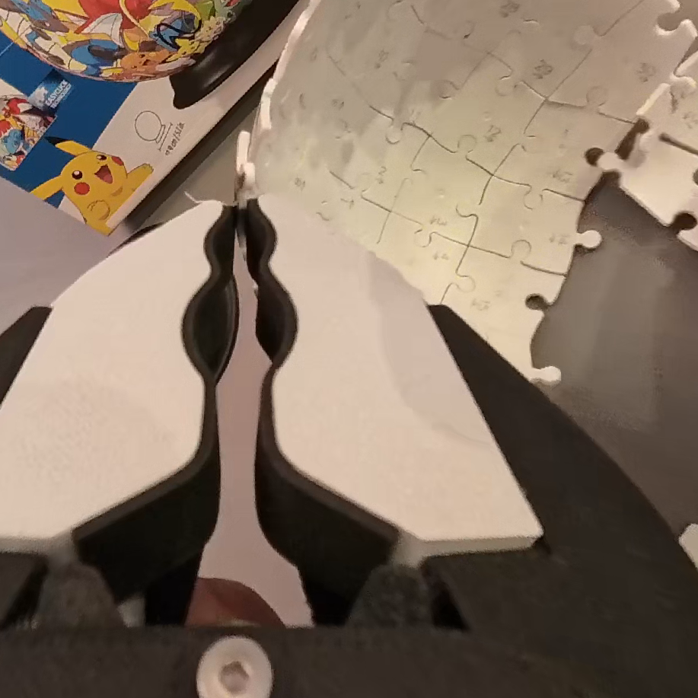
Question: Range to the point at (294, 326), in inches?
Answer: 3.6 inches

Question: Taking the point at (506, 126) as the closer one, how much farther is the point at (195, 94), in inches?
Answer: 1.7 inches

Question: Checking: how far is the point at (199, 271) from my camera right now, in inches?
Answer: 3.8 inches

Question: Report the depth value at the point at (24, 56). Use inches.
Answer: 7.7 inches

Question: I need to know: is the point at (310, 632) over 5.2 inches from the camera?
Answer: no

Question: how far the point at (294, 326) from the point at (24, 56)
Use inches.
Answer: 7.3 inches

